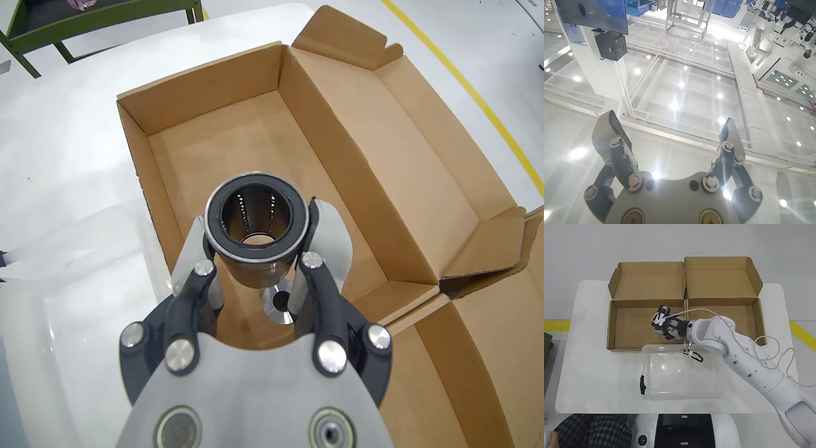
Where along the depth axis is the cardboard box located at <340, 148>, counting from the camera?
As far as I can tell, the cardboard box located at <340, 148> is 8.8 in from the camera.
Where along the depth axis is pixel <346, 42>, counting from the camera?
As far as I can tell, pixel <346, 42> is 10.4 in from the camera.
Where along the depth axis is pixel <356, 24>, counting from the camera?
As far as I can tell, pixel <356, 24> is 9.7 in from the camera.
Where along the depth axis is pixel <457, 323>, counting from the camera?
As far as I can tell, pixel <457, 323> is 6.5 in from the camera.
Where along the depth axis is pixel <399, 145>, counting from the camera?
As far as I can tell, pixel <399, 145> is 9.5 in from the camera.
Where along the depth axis is pixel <149, 198>, counting from the camera?
As far as I can tell, pixel <149, 198> is 7.6 in from the camera.
At what distance from the camera does pixel <215, 26> appear?
Pixel <215, 26> lies at roughly 13.2 in from the camera.
